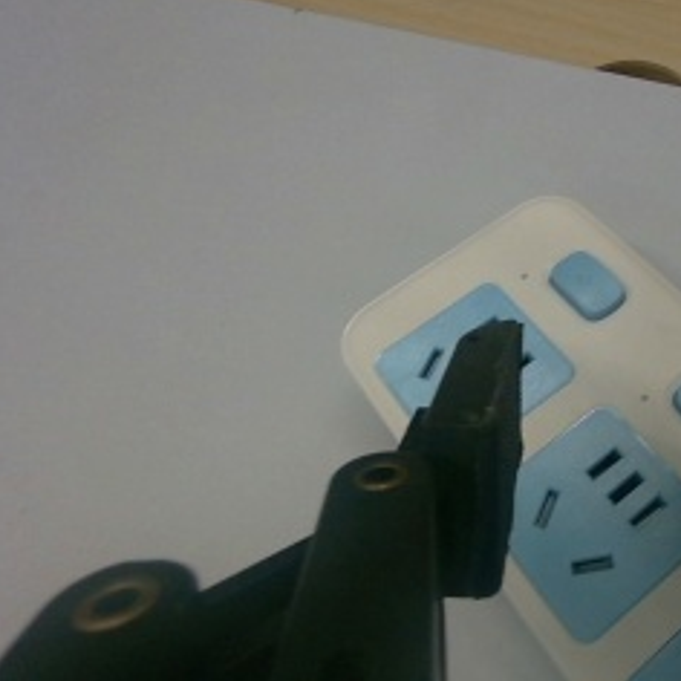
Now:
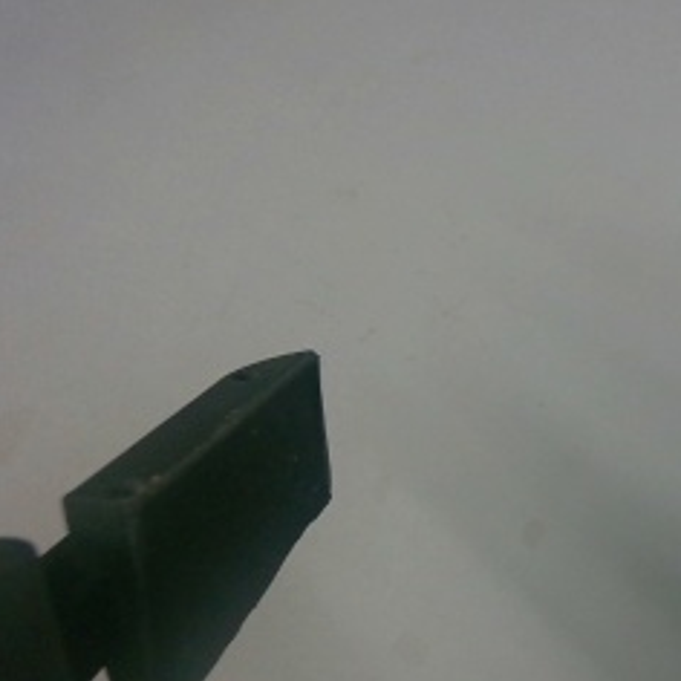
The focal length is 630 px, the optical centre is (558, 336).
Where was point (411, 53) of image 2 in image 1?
out of view
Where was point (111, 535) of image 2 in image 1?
on the gripper
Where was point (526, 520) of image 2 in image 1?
out of view
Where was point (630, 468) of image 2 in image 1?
out of view
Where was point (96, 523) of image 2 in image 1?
on the gripper
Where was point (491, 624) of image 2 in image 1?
out of view
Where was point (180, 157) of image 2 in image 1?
out of view
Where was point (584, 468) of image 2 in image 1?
out of view
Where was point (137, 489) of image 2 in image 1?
on the gripper
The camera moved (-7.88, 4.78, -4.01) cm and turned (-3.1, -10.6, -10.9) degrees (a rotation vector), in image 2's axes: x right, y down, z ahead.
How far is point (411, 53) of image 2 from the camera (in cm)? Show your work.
In image 1: out of view, so can't triangulate
Depth ≈ 29.1 cm
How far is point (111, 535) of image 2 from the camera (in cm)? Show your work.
In image 1: it moves with the camera, so can't triangulate
Depth ≈ 5.9 cm
